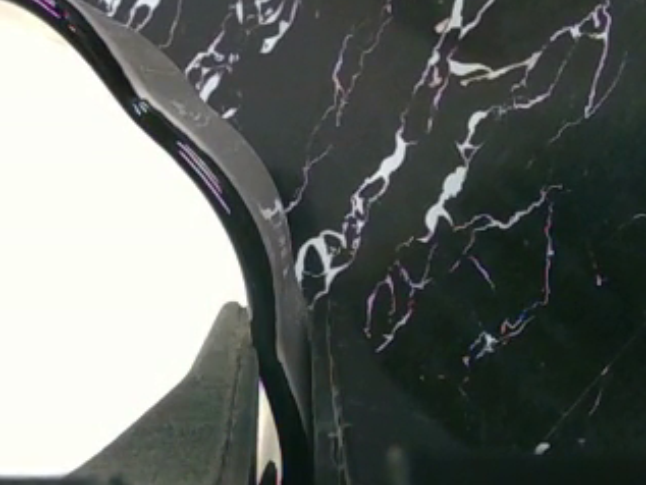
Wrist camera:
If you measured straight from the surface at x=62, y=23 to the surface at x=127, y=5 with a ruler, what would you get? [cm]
45.1 cm
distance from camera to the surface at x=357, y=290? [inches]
15.2 in
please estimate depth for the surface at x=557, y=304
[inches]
12.5 in
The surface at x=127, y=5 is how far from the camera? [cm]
53.4 cm
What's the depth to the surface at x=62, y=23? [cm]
10.8 cm
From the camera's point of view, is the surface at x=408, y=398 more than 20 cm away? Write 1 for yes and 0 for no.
1
